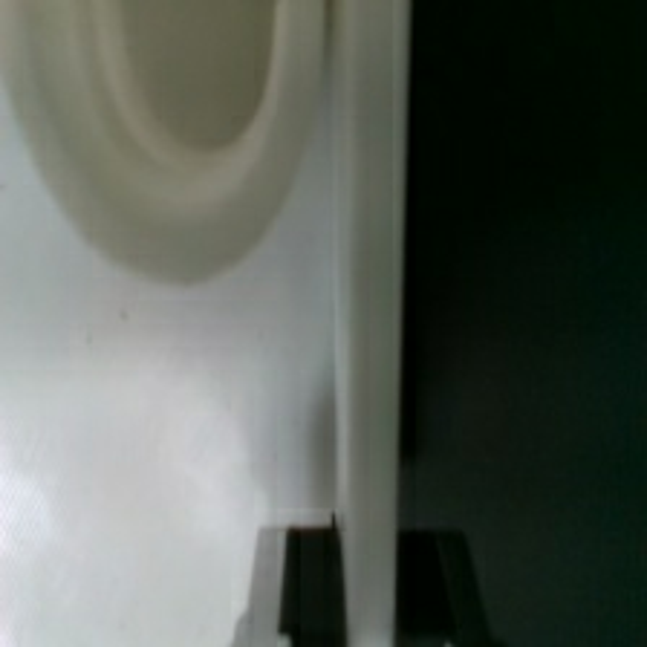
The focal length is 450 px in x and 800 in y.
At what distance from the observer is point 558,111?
11.0 cm

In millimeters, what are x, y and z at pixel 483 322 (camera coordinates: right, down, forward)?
(41, 1, 119)

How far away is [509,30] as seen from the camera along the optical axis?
106 millimetres

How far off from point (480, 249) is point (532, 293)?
0.052 feet

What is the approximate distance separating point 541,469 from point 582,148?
0.165ft

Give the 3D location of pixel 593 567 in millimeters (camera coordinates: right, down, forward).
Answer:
(79, 42, 136)

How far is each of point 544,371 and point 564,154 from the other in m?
0.03

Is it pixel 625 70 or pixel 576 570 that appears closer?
pixel 625 70

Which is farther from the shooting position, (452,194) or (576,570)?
(576,570)

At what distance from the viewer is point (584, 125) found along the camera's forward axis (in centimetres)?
11.1

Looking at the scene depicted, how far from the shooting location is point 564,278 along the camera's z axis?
4.66 inches

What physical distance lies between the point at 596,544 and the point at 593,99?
73mm

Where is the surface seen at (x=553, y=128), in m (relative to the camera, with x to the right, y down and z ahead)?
(0.054, -0.026, 0.111)

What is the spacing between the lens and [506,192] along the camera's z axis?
0.11 metres

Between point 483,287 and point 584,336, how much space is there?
2.9 cm

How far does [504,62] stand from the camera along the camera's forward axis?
0.11m

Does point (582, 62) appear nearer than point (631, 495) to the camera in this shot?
Yes

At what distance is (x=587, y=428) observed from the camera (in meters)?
0.13

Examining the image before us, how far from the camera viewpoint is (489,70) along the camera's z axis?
10.8 cm

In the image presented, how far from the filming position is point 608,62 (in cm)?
10.8
